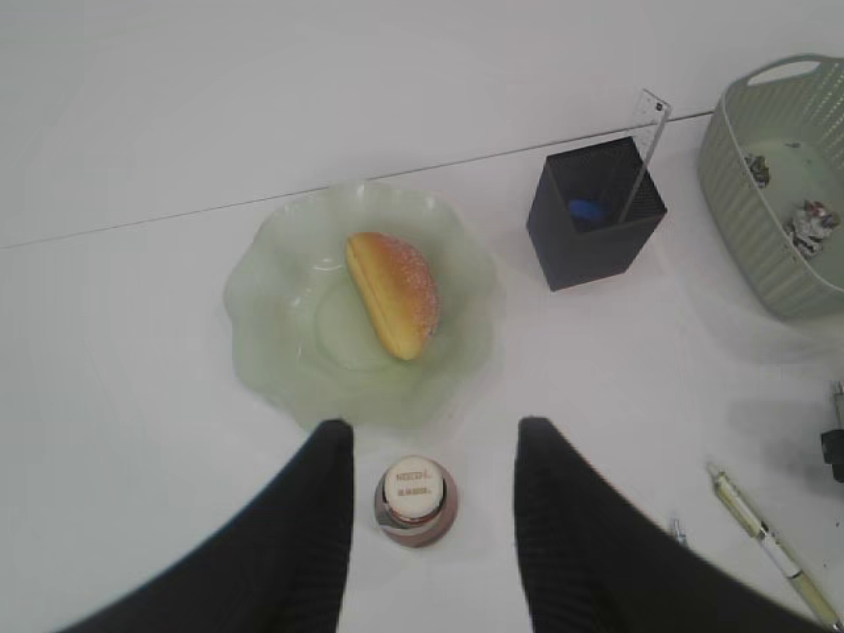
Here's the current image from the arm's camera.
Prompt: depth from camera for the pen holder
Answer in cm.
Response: 55.4cm

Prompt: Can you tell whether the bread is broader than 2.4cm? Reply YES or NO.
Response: YES

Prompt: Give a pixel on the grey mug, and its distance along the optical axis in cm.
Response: No grey mug in view

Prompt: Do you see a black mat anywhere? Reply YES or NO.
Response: NO

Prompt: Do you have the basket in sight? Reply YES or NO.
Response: YES

